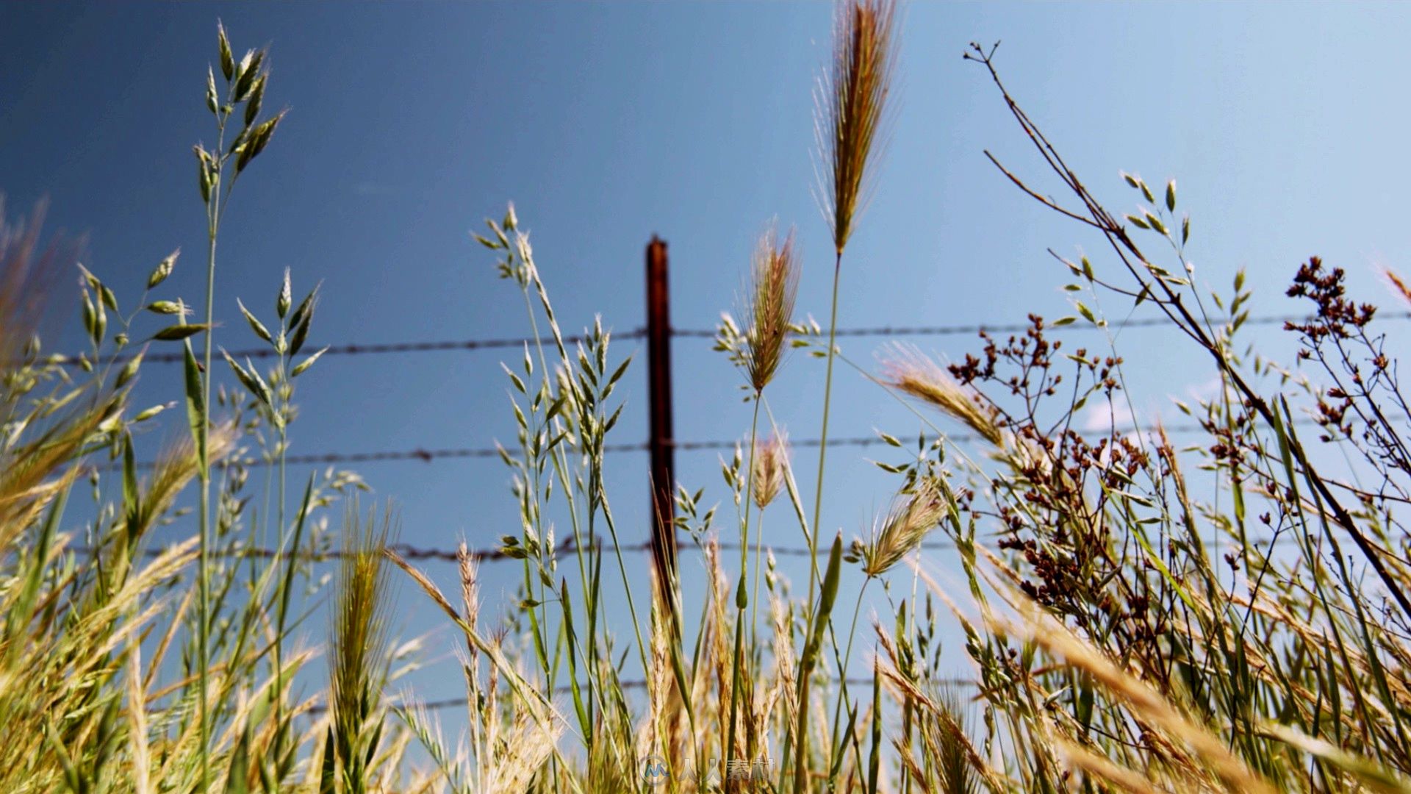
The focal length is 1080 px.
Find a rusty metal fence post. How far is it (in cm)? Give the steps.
Pixel: (661, 415)
Opposite edges: (655, 234), (666, 602)
Apparent size = √((666 − 655)² + (602 − 234)²) = 368 px
Physical size ≈ 85.0 cm
Distance from the camera = focal length × physical size / apparent size = 1080 × 85.0 / 368 = 249.5 cm
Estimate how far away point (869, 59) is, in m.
0.871
